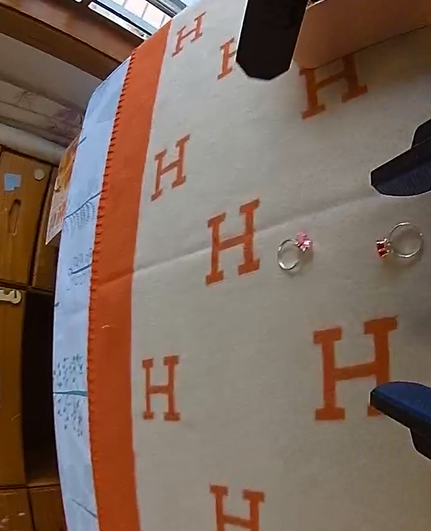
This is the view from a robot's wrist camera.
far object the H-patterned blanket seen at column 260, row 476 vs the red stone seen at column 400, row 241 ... the H-patterned blanket
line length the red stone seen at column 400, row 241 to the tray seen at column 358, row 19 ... 13cm
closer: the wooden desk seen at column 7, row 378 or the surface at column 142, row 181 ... the surface at column 142, row 181
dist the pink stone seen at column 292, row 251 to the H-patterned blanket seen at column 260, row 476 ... 13cm
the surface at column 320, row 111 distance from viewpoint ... 21cm
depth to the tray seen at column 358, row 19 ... 18cm
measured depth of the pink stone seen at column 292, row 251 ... 20cm
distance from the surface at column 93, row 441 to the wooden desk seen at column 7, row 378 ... 63cm
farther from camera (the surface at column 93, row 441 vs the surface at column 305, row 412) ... the surface at column 93, row 441
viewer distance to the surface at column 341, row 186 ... 19cm
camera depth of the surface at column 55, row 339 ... 42cm
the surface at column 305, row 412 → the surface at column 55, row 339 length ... 34cm
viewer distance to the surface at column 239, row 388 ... 21cm
